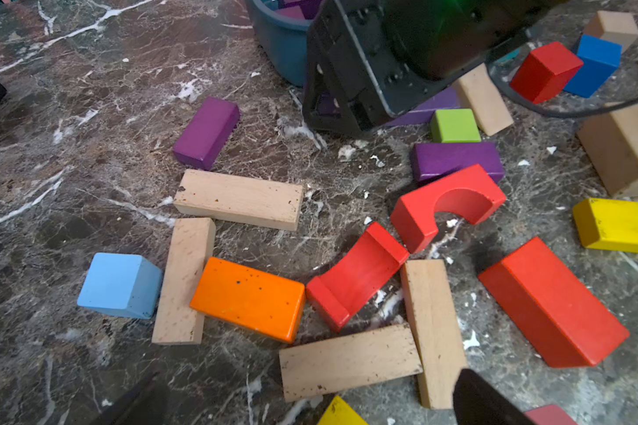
Input: In image pixels, stepping by dx = x of the purple bar minus x of the green cube at 455,124 moves you which way, right or left?
Output: Left
Input: If one arm comes in from the left edge of the photo and another from the right, which arm is farther from the purple bar, left or right?
Output: Right
Input: Along the camera's left-right direction, which way would the green cube at 455,124 have to move to get farther from the light blue cube at 120,284: left or right?
Output: Right
Input: If the right side of the image is trimmed away right up to the gripper, is the light blue cube at 120,284 removed?
Output: No
